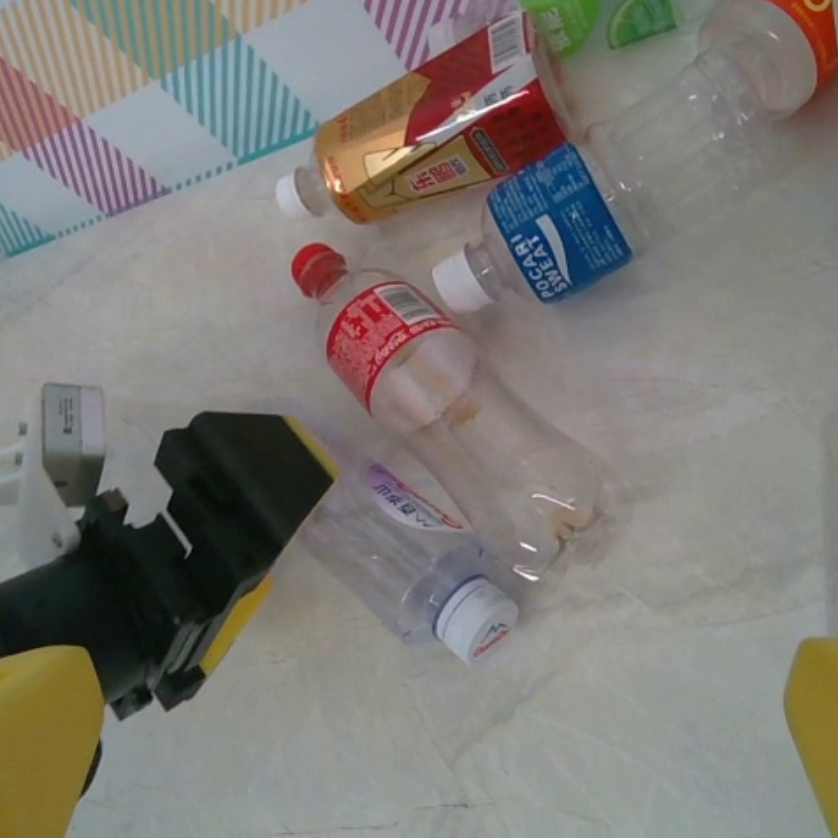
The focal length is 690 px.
Q: The red label located at 389,315 remains still. In the picture, must the white cap located at 478,617 travel down or up to get to it?
A: up
Q: Horizontally, is the gripper to the left or right of the white cap located at 478,617 in the frame?
A: left
Q: If the gripper were moved to the right, would it end up farther from the red label located at 389,315? Yes or no?
A: yes
